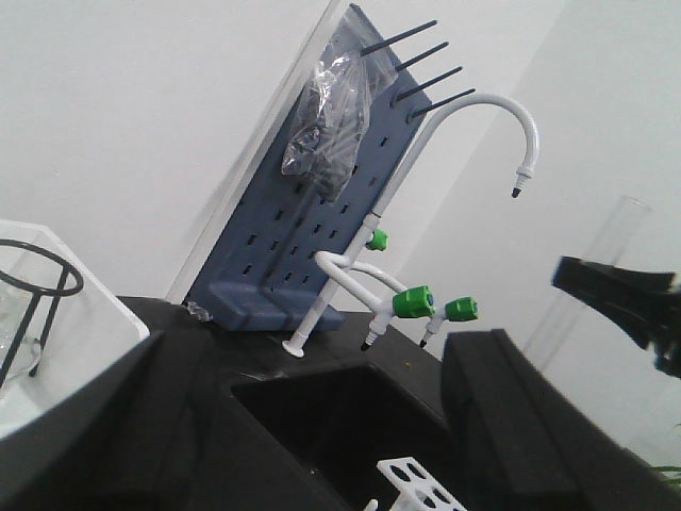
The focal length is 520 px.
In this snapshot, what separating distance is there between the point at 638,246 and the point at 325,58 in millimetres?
914

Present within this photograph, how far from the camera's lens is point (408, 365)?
123.4 centimetres

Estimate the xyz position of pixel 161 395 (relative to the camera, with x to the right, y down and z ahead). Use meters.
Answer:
(-0.029, 0.028, 0.093)

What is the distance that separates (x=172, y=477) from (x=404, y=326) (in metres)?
1.500

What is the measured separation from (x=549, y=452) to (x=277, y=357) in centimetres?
79.9

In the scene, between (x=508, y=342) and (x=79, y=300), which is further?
(x=79, y=300)

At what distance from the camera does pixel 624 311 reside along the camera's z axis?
402 mm

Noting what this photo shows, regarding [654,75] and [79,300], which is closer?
[79,300]

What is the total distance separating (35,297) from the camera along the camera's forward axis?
0.385m

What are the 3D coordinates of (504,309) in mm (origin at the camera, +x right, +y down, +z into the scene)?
(455, 194, 1356)

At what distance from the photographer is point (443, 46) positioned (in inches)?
37.81

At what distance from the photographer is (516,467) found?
7.8cm

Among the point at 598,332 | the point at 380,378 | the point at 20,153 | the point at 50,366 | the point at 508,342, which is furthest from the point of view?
the point at 598,332

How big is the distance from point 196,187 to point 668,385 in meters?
1.124

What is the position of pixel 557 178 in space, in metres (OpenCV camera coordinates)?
(0.578, -0.141, 1.331)

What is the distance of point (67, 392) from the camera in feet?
1.531

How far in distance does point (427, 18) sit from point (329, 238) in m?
0.450

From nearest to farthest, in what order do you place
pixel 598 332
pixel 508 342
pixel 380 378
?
pixel 508 342 < pixel 380 378 < pixel 598 332

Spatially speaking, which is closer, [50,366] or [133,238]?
[50,366]

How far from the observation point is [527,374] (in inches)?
3.91

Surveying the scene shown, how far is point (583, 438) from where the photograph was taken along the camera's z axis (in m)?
0.083

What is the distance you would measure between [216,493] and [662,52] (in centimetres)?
136.0

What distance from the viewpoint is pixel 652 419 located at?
1185mm
